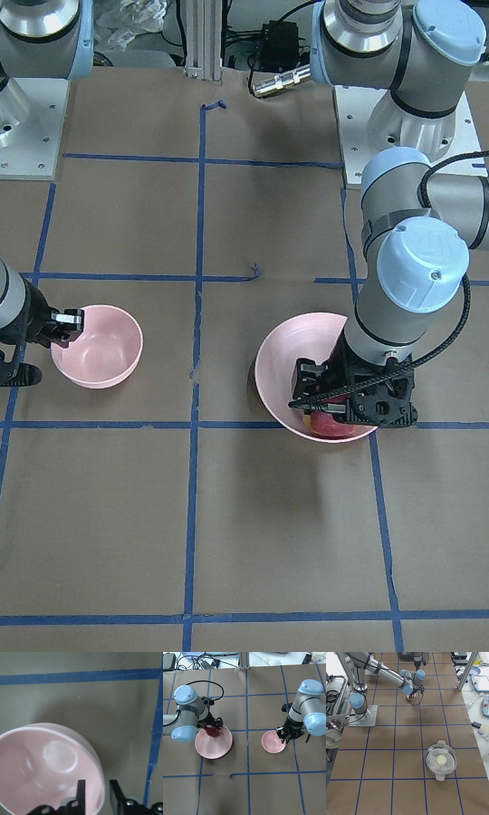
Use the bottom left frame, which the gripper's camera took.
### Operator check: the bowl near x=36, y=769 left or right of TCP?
left

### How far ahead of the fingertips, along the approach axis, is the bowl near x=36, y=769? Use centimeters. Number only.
4.2

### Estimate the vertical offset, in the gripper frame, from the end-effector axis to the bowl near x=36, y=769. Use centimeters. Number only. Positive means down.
-0.6

